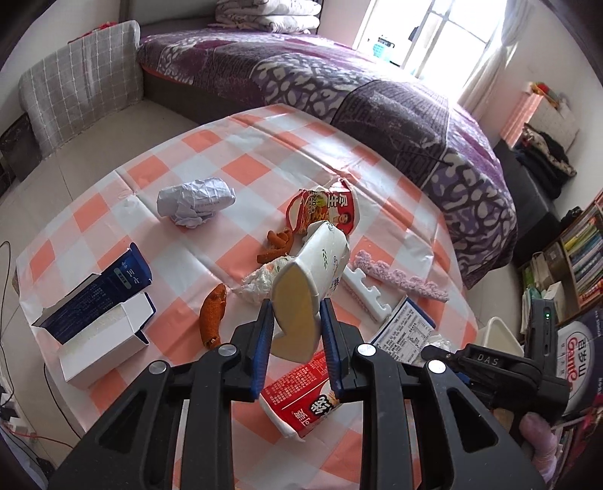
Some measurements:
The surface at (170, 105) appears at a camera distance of 32.1 inches.
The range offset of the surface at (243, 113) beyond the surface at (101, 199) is 7.3 inches.
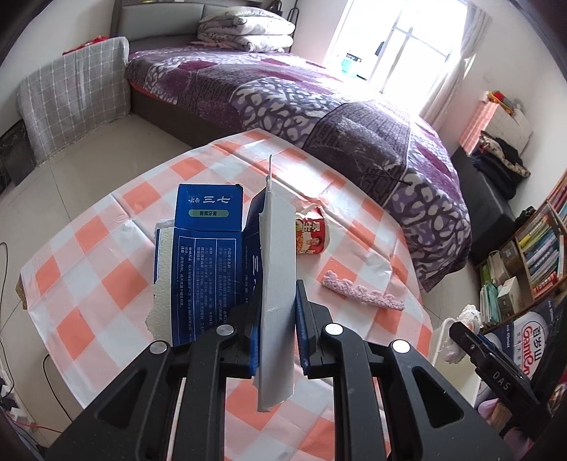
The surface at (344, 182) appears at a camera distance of 19.5 inches.
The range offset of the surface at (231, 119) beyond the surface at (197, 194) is 18.8 inches.
